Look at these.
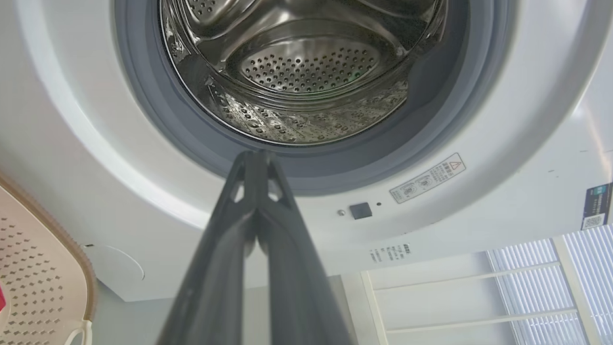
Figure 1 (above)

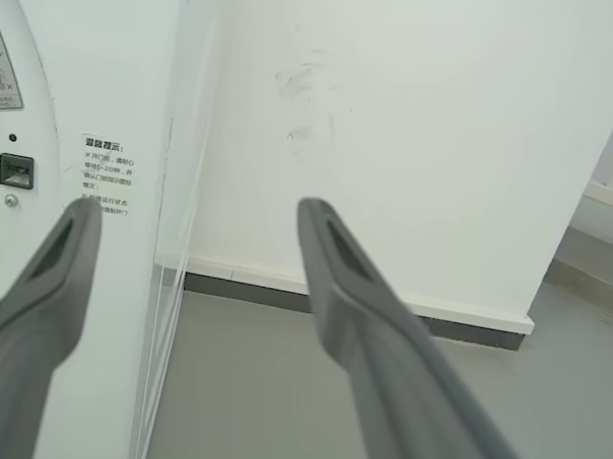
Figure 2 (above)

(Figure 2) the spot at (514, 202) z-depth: 99.9 cm
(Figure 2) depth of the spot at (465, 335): 112.0 cm
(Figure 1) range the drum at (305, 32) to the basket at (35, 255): 59.3 cm
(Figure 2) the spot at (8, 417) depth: 6.2 cm
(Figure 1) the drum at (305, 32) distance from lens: 65.2 cm
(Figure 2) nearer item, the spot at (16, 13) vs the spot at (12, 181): The spot at (16, 13)
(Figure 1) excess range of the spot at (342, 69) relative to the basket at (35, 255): 35.0 cm
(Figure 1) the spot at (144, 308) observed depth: 62.6 cm
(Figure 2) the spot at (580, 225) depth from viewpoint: 164.0 cm
